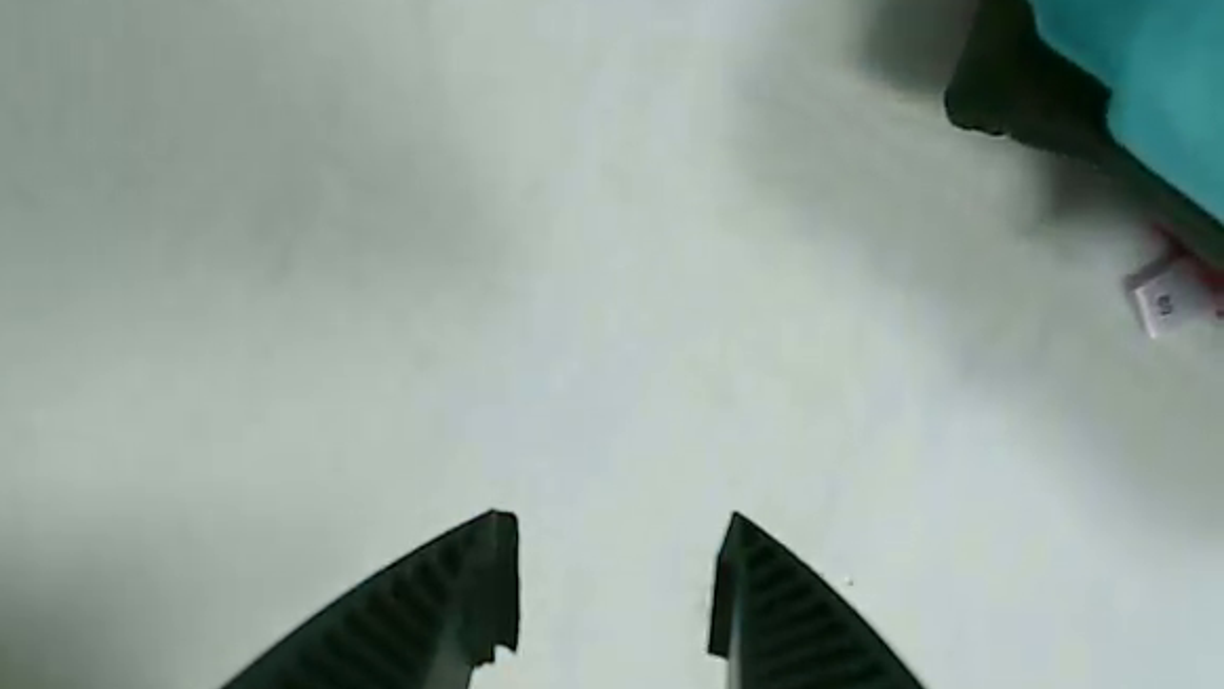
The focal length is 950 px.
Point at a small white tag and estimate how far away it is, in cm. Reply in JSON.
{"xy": [1170, 293], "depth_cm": 20.8}
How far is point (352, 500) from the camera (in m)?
0.184
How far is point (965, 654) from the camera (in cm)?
21.1
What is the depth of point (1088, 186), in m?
0.204
